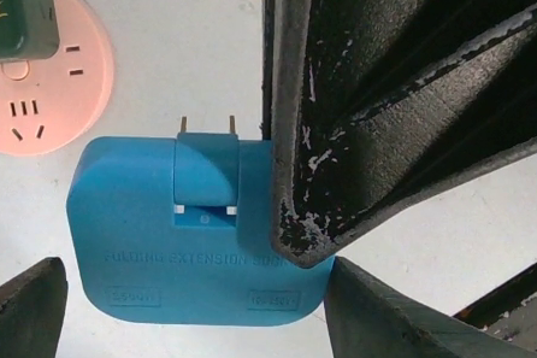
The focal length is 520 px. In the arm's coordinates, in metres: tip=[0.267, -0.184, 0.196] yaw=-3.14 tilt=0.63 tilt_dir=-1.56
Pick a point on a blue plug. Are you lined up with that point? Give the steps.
Blue plug: pixel (167, 198)
Where the gripper would land, going straight down: (193, 267)
Error right in the picture ≈ -0.005 m
Error up in the picture ≈ 0.026 m
Picture right, in the arm's axes = (cos(yaw), sin(yaw)) = (cos(-3.14), sin(-3.14)) = (-1.000, -0.002)
Picture up, in the arm's axes = (-sin(yaw), cos(yaw)) = (0.002, -1.000)
Move = error right × picture right + error up × picture up = -0.005 × (-1.000, -0.002) + 0.026 × (0.002, -1.000) = (0.005, -0.026) m
New position = tip + move = (0.267, -0.184) + (0.005, -0.026) = (0.272, -0.210) m
Distance to move = √(0.005² + (-0.026)²) = 0.026 m
Lined up (within 0.02 m)? 0.026 ≥ 0.02, so no
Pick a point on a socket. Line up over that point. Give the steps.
Socket: pixel (23, 105)
Where the gripper would land, going straight down: (193, 267)
Error right in the picture ≈ -0.100 m
Error up in the picture ≈ 0.036 m
Picture right, in the arm's axes = (cos(yaw), sin(yaw)) = (cos(-3.14), sin(-3.14)) = (-1.000, -0.002)
Picture up, in the arm's axes = (-sin(yaw), cos(yaw)) = (0.002, -1.000)
Move = error right × picture right + error up × picture up = -0.100 × (-1.000, -0.002) + 0.036 × (0.002, -1.000) = (0.100, -0.036) m
New position = tip + move = (0.267, -0.184) + (0.100, -0.036) = (0.367, -0.220) m
Distance to move = √(0.100² + (-0.036)²) = 0.106 m
Lined up to begin with (within 0.02 m)? 0.106 ≥ 0.02, so no
